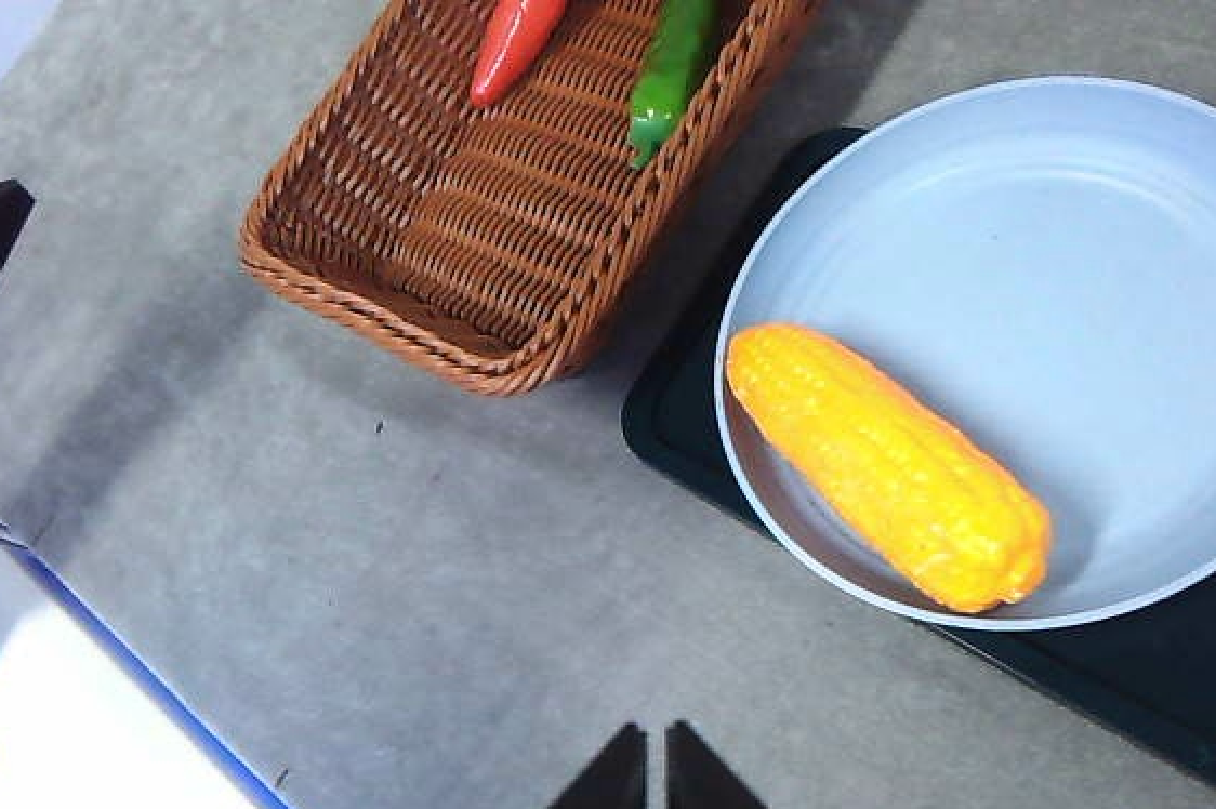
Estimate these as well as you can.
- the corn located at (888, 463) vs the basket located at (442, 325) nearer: The corn.
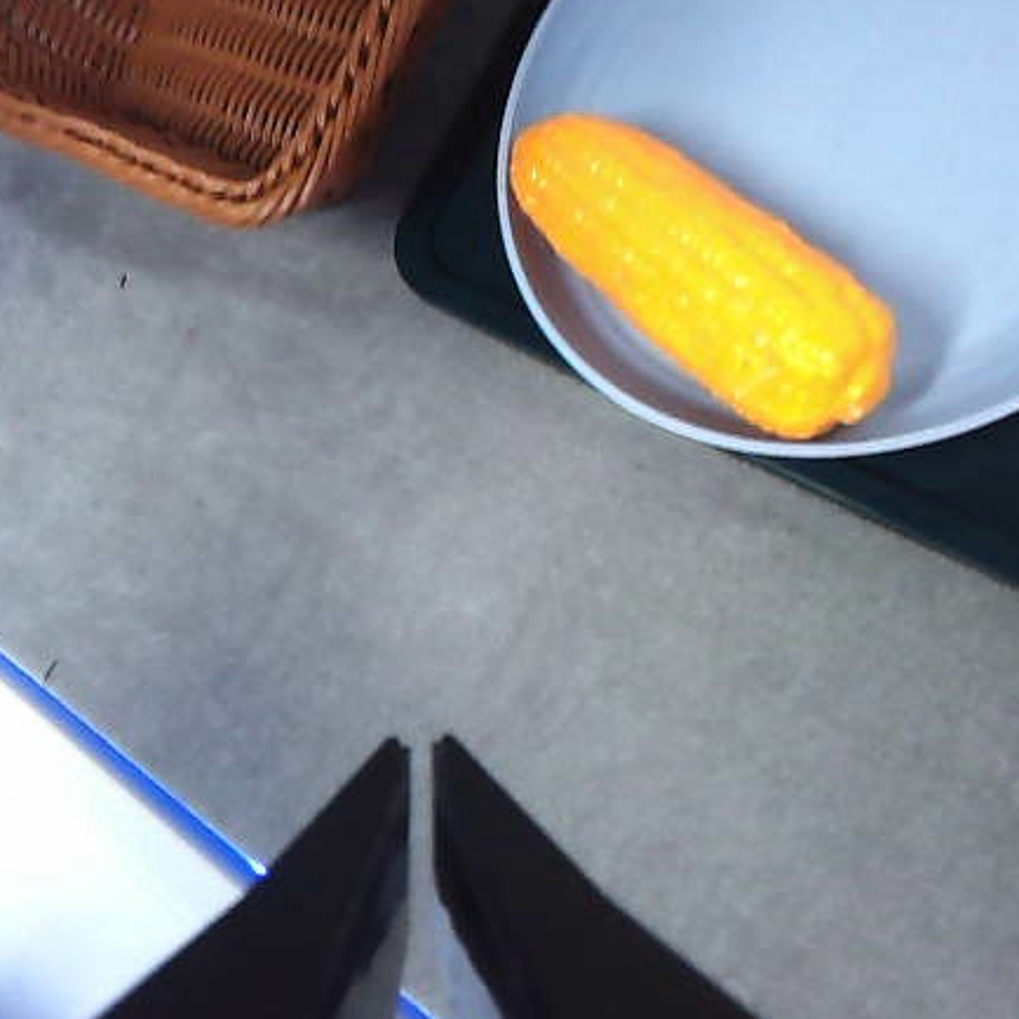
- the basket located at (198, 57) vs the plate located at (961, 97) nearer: The plate.
